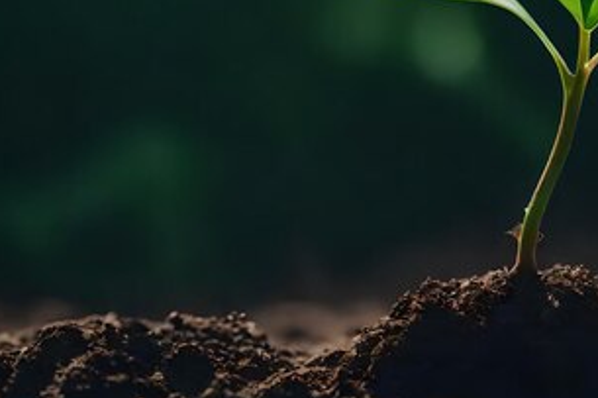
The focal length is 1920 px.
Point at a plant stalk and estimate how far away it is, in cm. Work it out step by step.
Pixel: (555, 157)
Edges: (520, 273), (589, 34)
Size in pixels = √((589 - 520)² + (273 - 34)²) = 249 px
True size ≈ 4.2 cm
Depth = focal length × true size / size in pixels = 1920 × 4.2 / 249 = 32.4 cm
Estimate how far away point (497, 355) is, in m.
0.317
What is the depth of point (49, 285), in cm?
51.0
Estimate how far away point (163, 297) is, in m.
0.498
